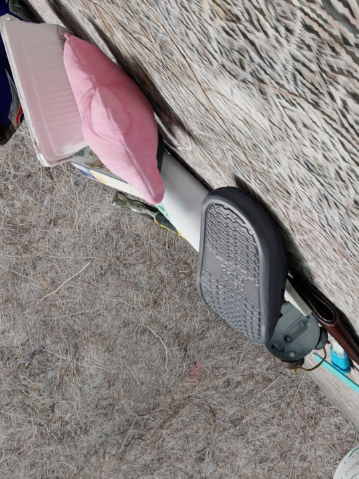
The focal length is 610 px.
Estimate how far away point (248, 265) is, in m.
0.625
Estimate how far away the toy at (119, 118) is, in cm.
64.0
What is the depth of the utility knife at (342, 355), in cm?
89.4
